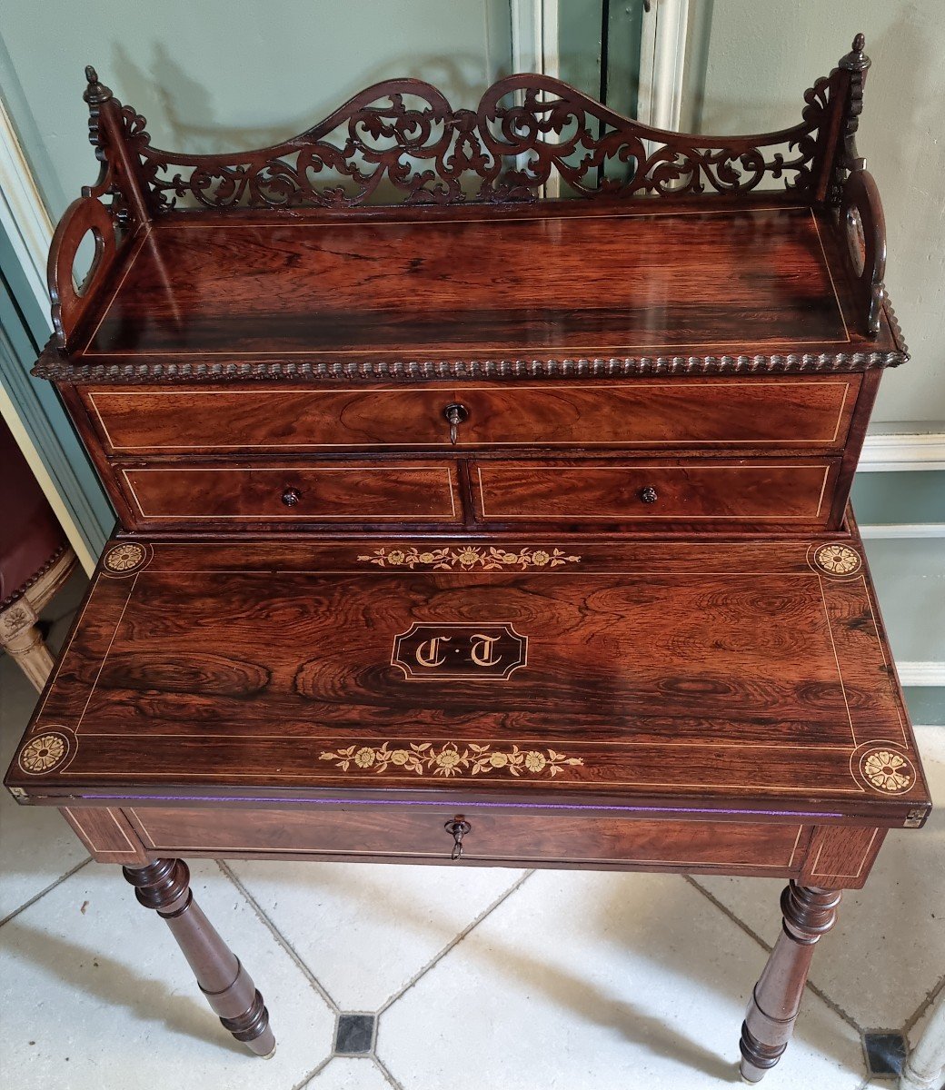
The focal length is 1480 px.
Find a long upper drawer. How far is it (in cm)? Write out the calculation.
Pixel: (480, 413)
Endpoints: (93, 419), (850, 413)
Apparent span = √((850 - 93)² + (419 - 413)²) = 757 px
True span ≈ 69.9 cm
Distance = focal length × true span / apparent span = 1480 × 69.9 / 757 = 136.7 cm
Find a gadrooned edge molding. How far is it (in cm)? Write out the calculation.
Pixel: (471, 366)
Endpoints: (33, 372), (902, 360)
Apparent span = √((902 - 33)² + (372 - 360)²) = 869 px
True span ≈ 77.1 cm
Distance = focal length × true span / apparent span = 1480 × 77.1 / 869 = 131.3 cm
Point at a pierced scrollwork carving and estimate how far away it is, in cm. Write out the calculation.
Pixel: (475, 152)
Endpoints: (143, 163), (813, 141)
Apparent span = √((813 - 143)² + (163 - 141)²) = 670 px
True span ≈ 67.2 cm
Distance = focal length × true span / apparent span = 1480 × 67.2 / 670 = 148.4 cm
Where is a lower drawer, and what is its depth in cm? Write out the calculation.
Pixel: (479, 839)
Endpoints: (130, 817), (806, 845)
Apparent span = √((806 - 130)² + (845 - 817)²) = 677 px
True span ≈ 61.6 cm
Distance = focal length × true span / apparent span = 1480 × 61.6 / 677 = 134.7 cm
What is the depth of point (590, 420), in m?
1.354
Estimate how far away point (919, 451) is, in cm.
165.8
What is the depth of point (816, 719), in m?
1.286
